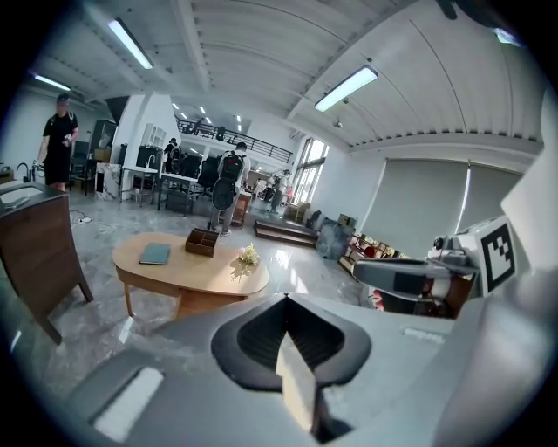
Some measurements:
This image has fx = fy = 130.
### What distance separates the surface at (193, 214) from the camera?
Close to 2.56 m.

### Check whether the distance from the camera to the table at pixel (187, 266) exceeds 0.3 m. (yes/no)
yes

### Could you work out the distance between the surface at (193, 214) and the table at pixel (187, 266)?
Approximately 2.46 m.

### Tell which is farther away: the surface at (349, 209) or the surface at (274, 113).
The more distant is the surface at (349, 209).

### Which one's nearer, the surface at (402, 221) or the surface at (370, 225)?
Should be the surface at (402, 221).

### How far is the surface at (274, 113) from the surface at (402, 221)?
About 3.20 m apart.

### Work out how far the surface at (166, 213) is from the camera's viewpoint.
It's 2.14 m away.

